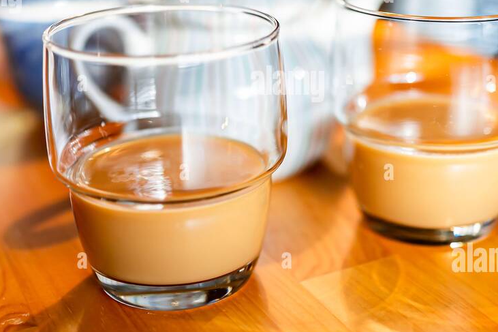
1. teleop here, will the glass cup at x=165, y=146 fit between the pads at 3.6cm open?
No.
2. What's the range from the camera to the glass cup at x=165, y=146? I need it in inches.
17.5in.
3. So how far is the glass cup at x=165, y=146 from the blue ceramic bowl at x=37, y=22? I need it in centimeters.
13.6cm.
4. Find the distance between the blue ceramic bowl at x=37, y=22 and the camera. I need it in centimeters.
55.2cm.
